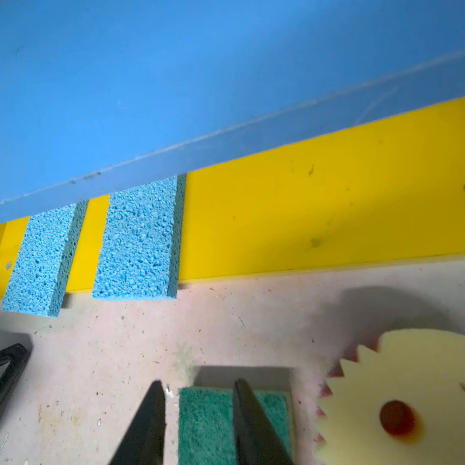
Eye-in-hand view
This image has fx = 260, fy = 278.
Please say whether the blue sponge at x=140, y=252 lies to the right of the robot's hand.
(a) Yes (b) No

b

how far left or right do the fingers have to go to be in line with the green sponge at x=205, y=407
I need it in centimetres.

right 0.8 cm

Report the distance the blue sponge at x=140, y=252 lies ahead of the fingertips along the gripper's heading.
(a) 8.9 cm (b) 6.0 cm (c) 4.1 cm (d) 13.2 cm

d

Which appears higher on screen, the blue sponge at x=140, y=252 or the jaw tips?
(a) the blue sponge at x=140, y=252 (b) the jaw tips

a

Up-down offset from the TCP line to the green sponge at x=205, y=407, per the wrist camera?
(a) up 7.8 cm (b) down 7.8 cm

b

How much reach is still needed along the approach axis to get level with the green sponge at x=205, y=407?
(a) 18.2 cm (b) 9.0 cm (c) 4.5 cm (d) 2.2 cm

c

